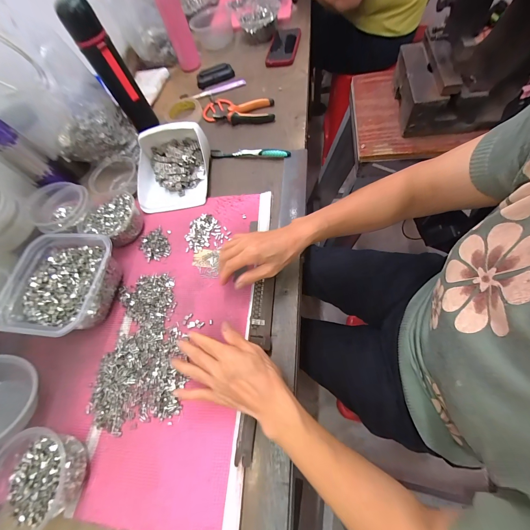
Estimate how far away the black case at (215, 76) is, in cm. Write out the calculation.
Edge pixels: (196, 82), (232, 68)
True size ≈ 11.0 cm
Apparent size = √((232 - 196)² + (82 - 68)²) = 39 px
Focal length ≈ 250 px
Depth = focal length × true size / apparent size = 250 × 11.0 / 39 = 70.5 cm
